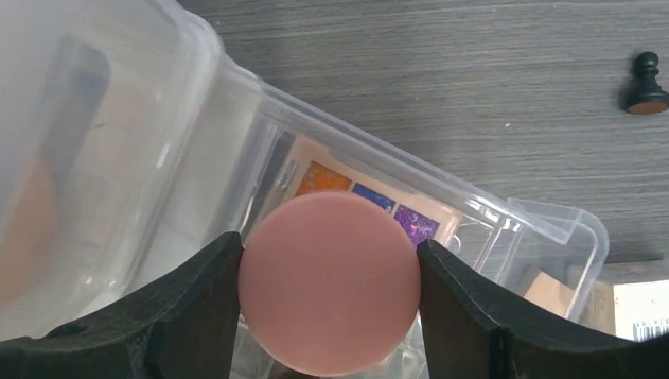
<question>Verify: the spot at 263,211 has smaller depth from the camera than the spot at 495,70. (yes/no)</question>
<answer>Yes</answer>
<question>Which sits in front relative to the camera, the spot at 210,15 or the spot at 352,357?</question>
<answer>The spot at 352,357</answer>
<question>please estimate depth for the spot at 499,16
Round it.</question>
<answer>Approximately 25 centimetres</answer>
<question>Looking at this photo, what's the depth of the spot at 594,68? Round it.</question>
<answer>Approximately 25 centimetres</answer>
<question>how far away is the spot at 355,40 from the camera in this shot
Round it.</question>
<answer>Approximately 26 centimetres</answer>
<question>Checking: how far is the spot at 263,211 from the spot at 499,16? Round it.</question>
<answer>Approximately 18 centimetres</answer>
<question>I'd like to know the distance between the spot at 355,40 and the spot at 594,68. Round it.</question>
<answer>Approximately 13 centimetres</answer>
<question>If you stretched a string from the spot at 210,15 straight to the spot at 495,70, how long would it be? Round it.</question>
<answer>Approximately 16 centimetres</answer>
